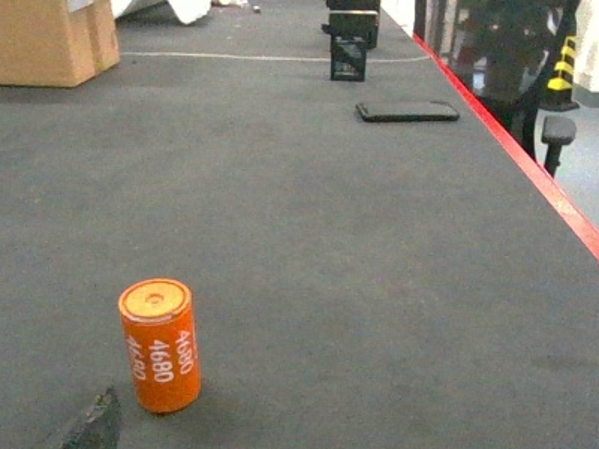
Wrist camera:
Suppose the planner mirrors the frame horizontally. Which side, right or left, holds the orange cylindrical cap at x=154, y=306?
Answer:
Right
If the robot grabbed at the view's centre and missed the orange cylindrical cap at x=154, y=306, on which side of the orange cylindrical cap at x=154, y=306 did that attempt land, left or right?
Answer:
Right
